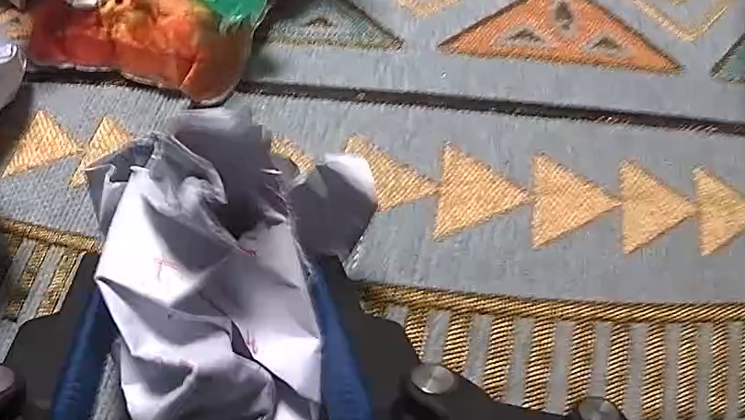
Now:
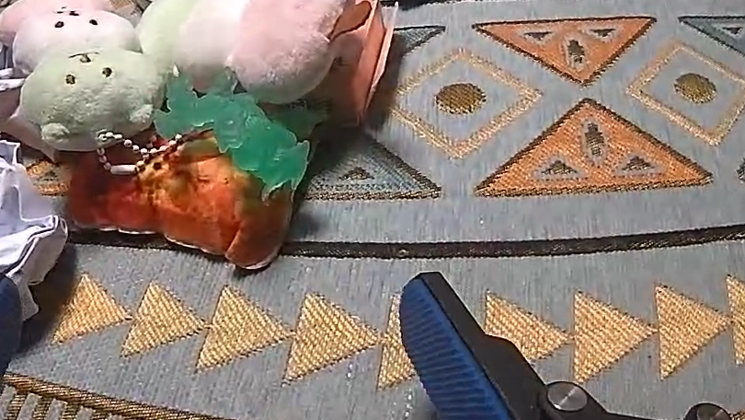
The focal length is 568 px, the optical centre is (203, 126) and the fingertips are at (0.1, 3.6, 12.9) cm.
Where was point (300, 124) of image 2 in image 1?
out of view
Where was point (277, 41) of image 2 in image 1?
out of view
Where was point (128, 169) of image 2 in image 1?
[89, 2]
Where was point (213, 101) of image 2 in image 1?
out of view
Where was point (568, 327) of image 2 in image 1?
[528, 187]
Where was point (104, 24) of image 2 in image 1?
out of view
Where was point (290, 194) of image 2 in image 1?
[249, 32]
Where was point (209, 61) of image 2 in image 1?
out of view
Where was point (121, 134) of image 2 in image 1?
out of view
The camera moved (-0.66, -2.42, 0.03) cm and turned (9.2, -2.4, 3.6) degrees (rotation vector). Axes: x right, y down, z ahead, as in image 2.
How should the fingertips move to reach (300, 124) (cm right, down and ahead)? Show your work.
Same point in image 1: out of view, so can't triangulate
Depth ≈ 18.6 cm
Right of the camera = (x - centre x) · depth / focal length = (300 - 203) · 18.6 / 568 = 3.2 cm
Down from the camera = (y - centre y) · depth / focal length = (124 - 126) · 18.6 / 568 = -0.1 cm
Offset = (right, down, depth) - fingertips = (3.2, -0.1, 18.6) - (0.1, 3.6, 12.9) = (3.1, -3.7, 5.7) cm
Would the fingertips close on that exact spot? no
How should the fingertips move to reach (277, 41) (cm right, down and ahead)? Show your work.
Same point in image 1: out of view, so can't triangulate
Depth ≈ 18.0 cm
Right of the camera = (x - centre x) · depth / focal length = (277 - 203) · 18.0 / 568 = 2.3 cm
Down from the camera = (y - centre y) · depth / focal length = (41 - 126) · 18.0 / 568 = -2.7 cm
Offset = (right, down, depth) - fingertips = (2.3, -2.7, 18.0) - (0.1, 3.6, 12.9) = (2.2, -6.3, 5.1) cm
Would the fingertips close on that exact spot? no
